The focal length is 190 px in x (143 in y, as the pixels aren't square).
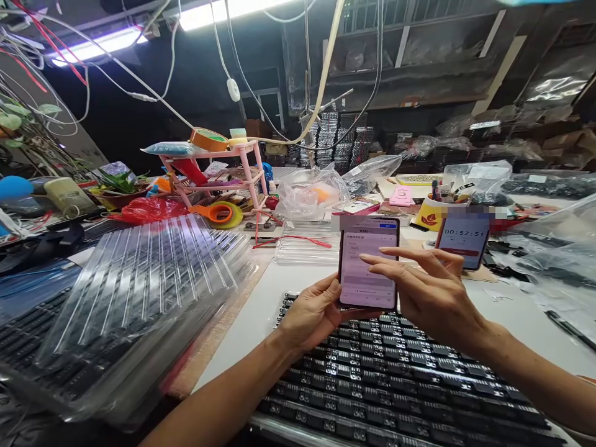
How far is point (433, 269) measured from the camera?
8.01 inches

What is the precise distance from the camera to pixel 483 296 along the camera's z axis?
39.1cm

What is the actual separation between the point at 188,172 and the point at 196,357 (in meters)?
0.61

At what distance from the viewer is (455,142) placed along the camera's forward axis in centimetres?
236.8

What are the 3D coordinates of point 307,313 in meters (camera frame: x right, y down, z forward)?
(0.011, 0.146, 0.238)

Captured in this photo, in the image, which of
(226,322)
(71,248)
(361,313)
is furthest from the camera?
(71,248)

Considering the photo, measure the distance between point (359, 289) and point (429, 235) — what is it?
0.44 metres

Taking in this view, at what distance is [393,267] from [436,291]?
0.04 m

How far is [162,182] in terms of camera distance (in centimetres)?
74.9

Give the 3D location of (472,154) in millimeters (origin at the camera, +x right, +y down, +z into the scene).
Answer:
(1945, -1036, 2296)

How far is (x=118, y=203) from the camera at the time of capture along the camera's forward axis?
734mm

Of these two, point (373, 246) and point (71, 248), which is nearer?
point (373, 246)

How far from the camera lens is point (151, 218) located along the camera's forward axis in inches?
25.14

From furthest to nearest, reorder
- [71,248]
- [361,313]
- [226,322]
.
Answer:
[71,248] → [226,322] → [361,313]

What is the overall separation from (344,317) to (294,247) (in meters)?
0.28

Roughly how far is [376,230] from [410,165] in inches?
112.31

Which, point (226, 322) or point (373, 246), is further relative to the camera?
point (226, 322)

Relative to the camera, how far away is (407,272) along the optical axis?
195mm

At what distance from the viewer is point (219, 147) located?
558mm

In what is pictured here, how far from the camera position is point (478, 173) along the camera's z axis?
28.07 inches

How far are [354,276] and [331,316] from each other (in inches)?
3.11

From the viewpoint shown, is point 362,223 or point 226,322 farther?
point 226,322

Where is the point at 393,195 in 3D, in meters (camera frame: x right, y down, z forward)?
(0.373, -0.146, 0.793)
